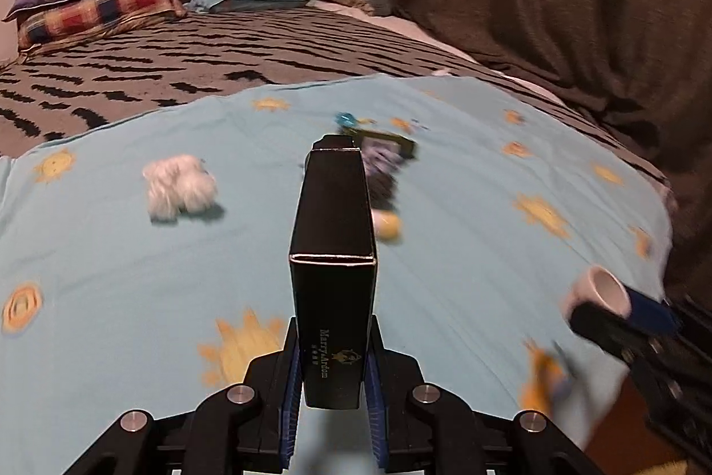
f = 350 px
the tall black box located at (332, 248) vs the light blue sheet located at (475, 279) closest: the tall black box
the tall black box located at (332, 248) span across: 0.020m
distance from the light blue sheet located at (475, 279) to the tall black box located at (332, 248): 0.192m
